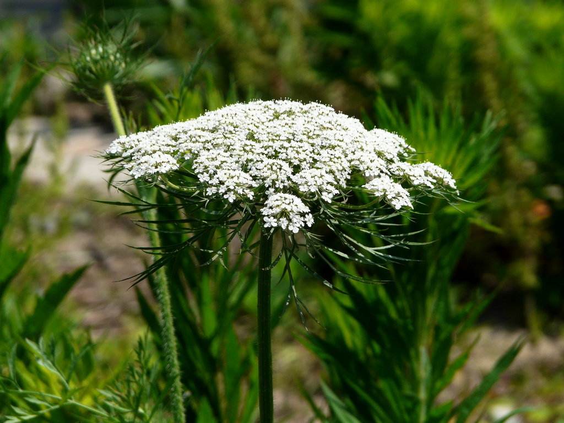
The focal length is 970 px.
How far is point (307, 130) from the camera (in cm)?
28.4
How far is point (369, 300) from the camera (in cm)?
36.8
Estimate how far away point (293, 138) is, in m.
0.281
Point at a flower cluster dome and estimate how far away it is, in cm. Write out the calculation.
Location: (281, 159)
Edges: (112, 145), (450, 176)
Size in the image = sqrt((450 - 112)^2 + (176 - 145)^2) = 339 px
Physical size ≈ 9.8 cm
Distance = focal length * physical size / size in the image = 970 * 9.8 / 339 = 28.0 cm
